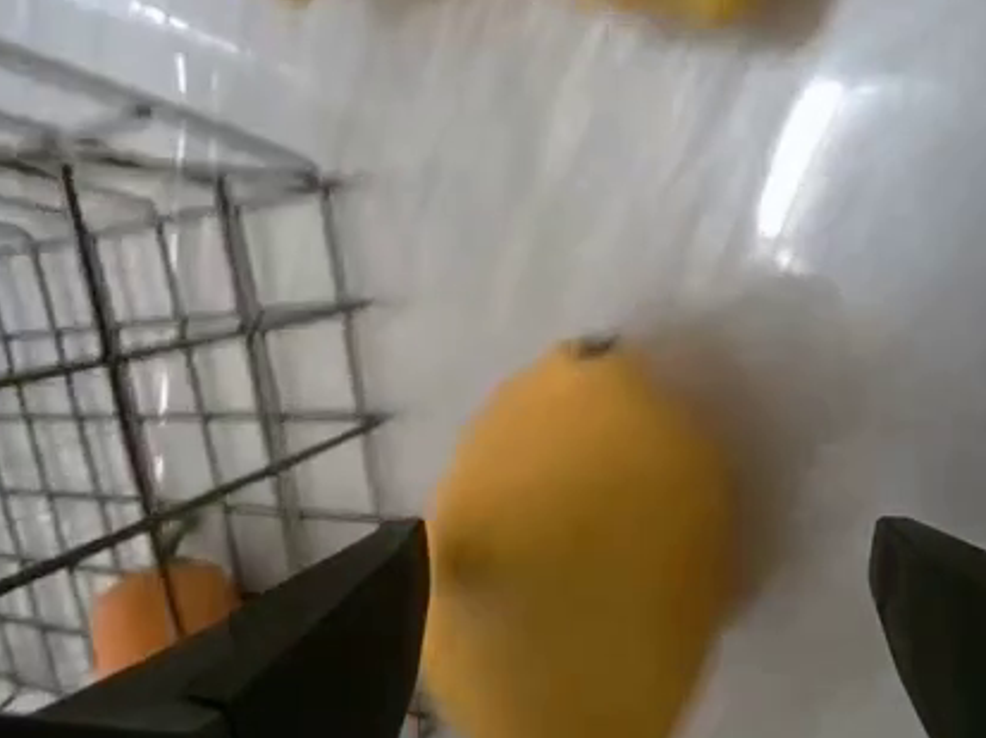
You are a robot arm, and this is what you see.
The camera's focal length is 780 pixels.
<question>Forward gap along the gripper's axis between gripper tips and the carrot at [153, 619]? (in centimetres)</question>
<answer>5.3 centimetres</answer>
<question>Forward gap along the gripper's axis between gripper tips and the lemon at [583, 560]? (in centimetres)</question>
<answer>0.7 centimetres</answer>
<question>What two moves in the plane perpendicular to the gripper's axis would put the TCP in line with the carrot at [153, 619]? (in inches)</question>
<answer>4.2 inches left and 1.9 inches down</answer>
